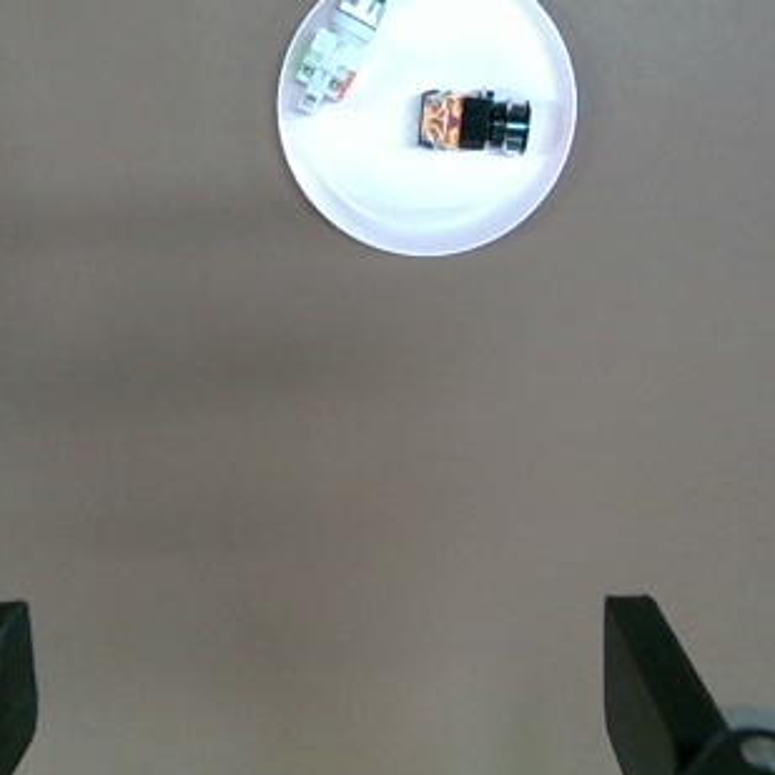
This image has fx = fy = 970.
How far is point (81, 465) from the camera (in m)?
0.670
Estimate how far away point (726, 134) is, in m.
0.612
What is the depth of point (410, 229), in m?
0.625
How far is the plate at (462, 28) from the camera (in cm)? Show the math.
Physical size ≈ 18.3 cm
Edges: (279, 105), (575, 105)
Apparent size = 575 - 279 = 296 px
Distance = focal length * physical size / apparent size = 970 * 18.3 / 296 = 60.0 cm
